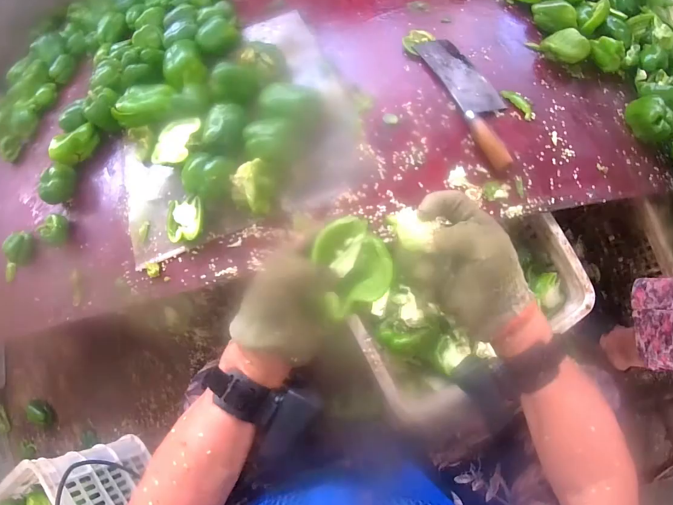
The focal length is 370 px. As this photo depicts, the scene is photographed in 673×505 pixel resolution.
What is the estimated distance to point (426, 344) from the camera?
0.488 m

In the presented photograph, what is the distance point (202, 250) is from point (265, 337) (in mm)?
294

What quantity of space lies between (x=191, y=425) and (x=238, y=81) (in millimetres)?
486

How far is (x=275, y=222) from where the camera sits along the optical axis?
1.728ft

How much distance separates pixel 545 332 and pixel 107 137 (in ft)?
2.514

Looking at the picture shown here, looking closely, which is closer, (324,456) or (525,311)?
(525,311)

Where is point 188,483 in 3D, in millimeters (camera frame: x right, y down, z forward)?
(-123, 189, 249)

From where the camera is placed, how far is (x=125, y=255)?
0.546 meters

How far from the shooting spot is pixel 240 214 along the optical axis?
53.9 centimetres

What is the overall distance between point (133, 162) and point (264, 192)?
27.9 centimetres

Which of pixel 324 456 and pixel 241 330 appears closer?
pixel 241 330

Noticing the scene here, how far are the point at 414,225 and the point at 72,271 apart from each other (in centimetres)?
60.2

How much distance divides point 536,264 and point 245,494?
54.5 centimetres

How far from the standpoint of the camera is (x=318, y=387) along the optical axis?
426mm

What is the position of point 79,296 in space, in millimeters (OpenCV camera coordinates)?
(-456, 65, 545)

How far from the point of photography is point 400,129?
53.5 centimetres

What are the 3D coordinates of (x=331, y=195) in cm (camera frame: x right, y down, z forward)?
(-0.7, -7.9, 52.1)

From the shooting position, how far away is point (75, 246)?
56.8 centimetres

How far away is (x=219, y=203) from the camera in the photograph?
0.535m

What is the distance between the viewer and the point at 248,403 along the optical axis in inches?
11.13
